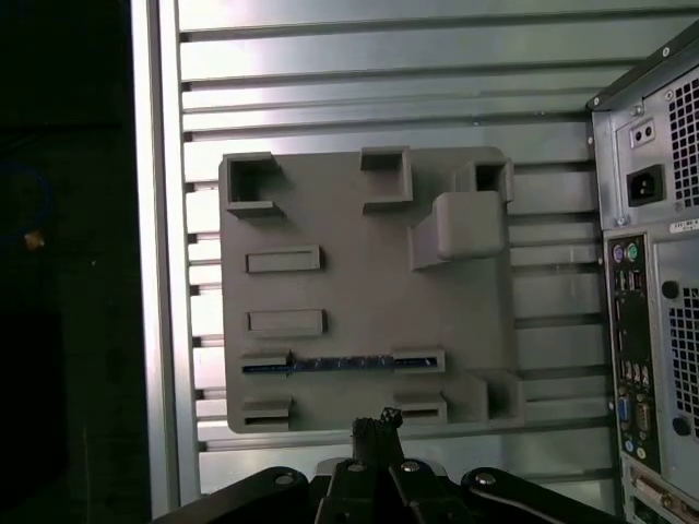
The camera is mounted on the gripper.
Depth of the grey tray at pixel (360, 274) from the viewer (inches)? about 12.7 in
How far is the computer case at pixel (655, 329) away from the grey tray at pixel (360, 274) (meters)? about 0.195 m
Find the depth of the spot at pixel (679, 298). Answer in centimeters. about 25.1 cm
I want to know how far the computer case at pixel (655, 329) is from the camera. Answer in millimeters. about 270 mm
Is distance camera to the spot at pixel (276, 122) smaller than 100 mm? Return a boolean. false
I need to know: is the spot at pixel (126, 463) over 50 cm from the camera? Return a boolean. true
